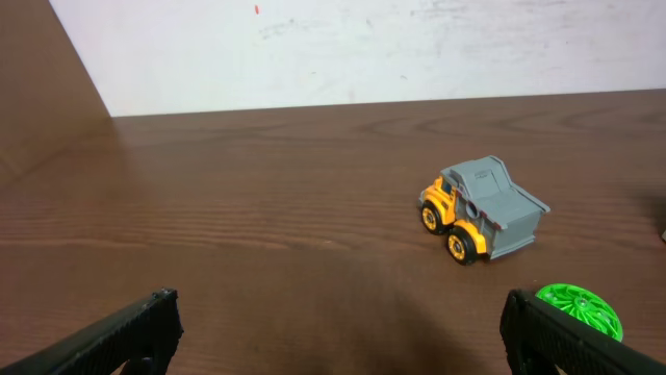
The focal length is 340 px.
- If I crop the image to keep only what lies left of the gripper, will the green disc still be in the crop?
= no
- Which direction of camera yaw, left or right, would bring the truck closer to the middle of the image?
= right
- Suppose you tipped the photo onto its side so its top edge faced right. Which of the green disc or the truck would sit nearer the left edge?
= the green disc
